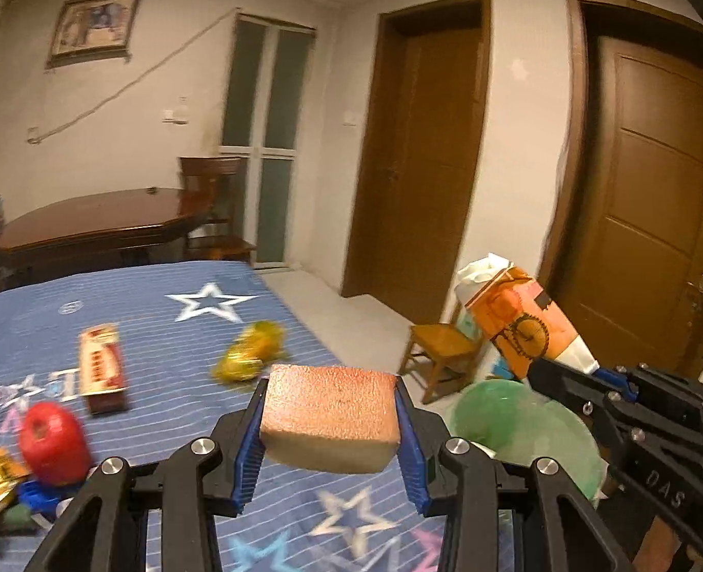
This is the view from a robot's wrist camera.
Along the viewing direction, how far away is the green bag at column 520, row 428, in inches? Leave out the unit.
16.4

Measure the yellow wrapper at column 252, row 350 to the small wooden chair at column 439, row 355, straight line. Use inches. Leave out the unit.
42.6

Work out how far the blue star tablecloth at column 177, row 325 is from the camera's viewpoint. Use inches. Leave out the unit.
16.9

